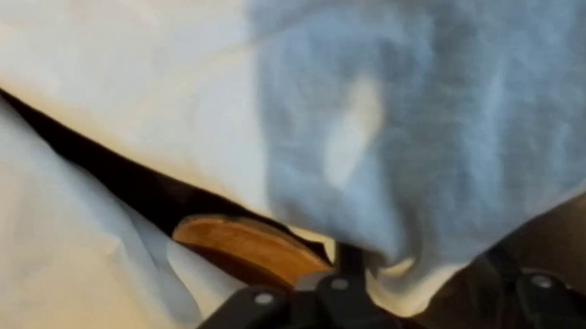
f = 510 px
What's the camera's distance to the white cloth near (154, 94)? No need to be exact.
147 mm.

Which one is more distant from the lens: pixel (210, 160) or pixel (202, 283)?
Pixel (202, 283).

How far does the camera sit from pixel (562, 115)? No need to be exact.
126 mm.

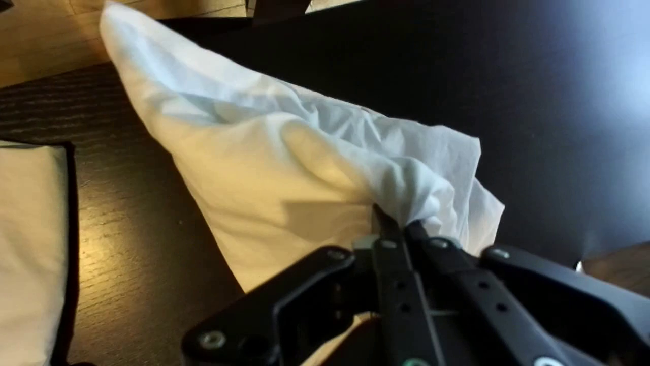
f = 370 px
What's the camera's distance to pixel (612, 215)? No need to be exact.
416 mm.

Which one is more distant from the lens: pixel (280, 292) or pixel (26, 223)?
Pixel (26, 223).

How far does the camera sit from pixel (550, 221)? No need to be exact.
395 mm.

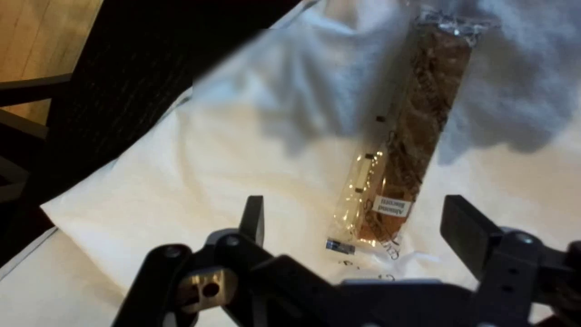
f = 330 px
What's the camera's distance to pixel (178, 215)? No need to be exact.
226 mm.

How far does the camera sit from pixel (452, 151)? No need to be exact.
194 mm.

